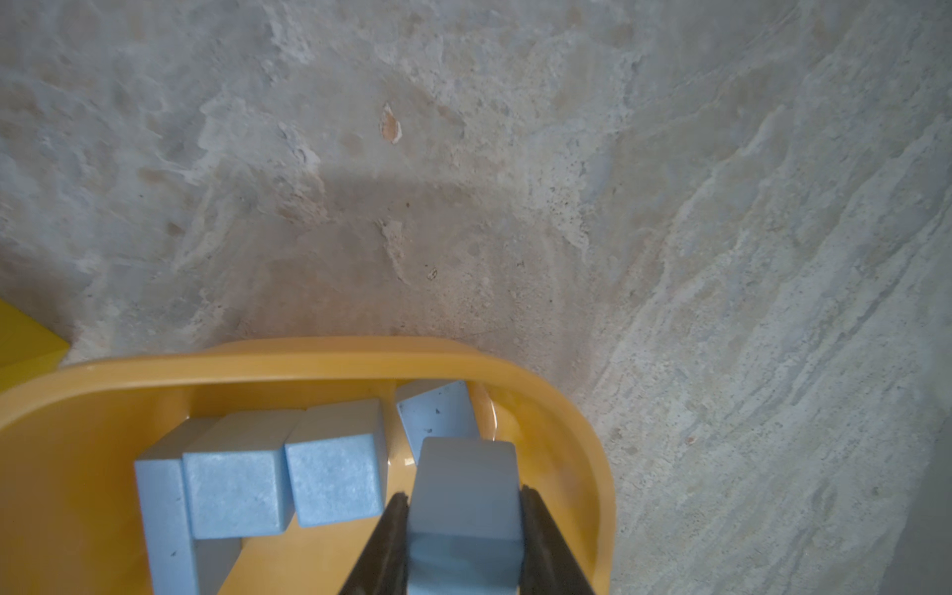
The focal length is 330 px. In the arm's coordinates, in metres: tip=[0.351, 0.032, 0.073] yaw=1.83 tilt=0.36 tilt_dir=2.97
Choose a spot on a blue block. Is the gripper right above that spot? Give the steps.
Blue block: pixel (463, 483)
Where the gripper would land: (464, 504)
Error right in the image ~ -0.002 m
Error up in the image ~ 0.010 m
Image right, in the arm's axes = (cos(yaw), sin(yaw)) = (cos(1.83), sin(1.83)) = (-0.256, 0.967)
Image up, in the arm's axes = (-sin(yaw), cos(yaw)) = (-0.967, -0.256)
Move = error right * image right + error up * image up = -0.002 * (-0.256, 0.967) + 0.010 * (-0.967, -0.256) = (-0.009, -0.004) m
Goal = tip + move = (0.351, 0.032) + (-0.009, -0.004) = (0.342, 0.028) m
Length of the move = sqrt((-0.009)**2 + (-0.004)**2) = 0.010 m
Lined up (within 0.02 m)? 0.010 < 0.02, so yes
